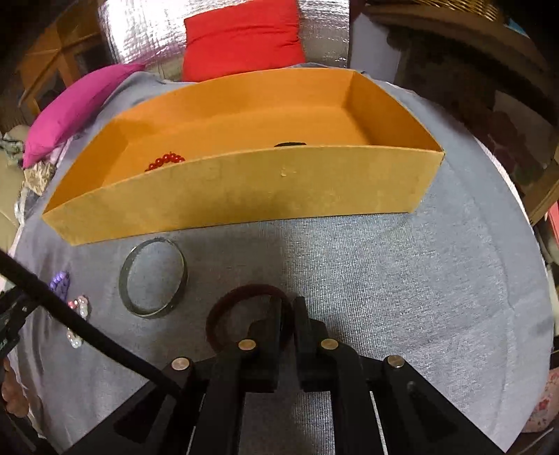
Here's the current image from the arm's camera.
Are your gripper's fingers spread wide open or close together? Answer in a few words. Close together
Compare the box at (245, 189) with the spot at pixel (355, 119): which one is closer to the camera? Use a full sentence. For the box at (245, 189) versus the spot at pixel (355, 119), closer to the camera is the box at (245, 189).
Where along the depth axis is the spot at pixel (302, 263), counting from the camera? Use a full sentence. The distance from the camera to the spot at pixel (302, 263) is 0.138 m.
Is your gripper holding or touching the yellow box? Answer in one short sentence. No, the gripper is not holding or touching the yellow box.
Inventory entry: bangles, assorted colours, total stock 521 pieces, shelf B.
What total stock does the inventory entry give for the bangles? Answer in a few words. 521 pieces
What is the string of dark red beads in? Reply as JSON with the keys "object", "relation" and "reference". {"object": "dark red beads", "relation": "in", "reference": "yellow box"}
